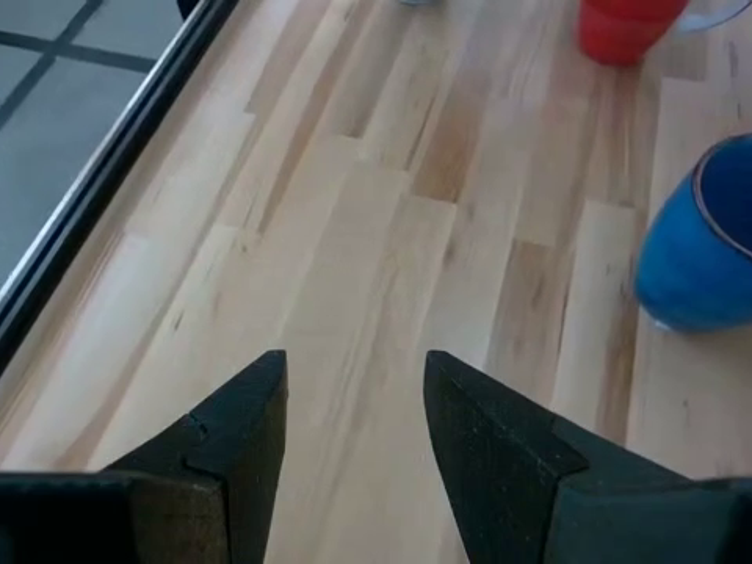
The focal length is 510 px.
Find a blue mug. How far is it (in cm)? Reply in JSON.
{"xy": [726, 265], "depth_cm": 24.8}
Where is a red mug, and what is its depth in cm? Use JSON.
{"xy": [603, 39], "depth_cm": 41.4}
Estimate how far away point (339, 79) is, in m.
0.462
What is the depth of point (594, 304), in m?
0.339
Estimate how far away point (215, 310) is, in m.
0.368
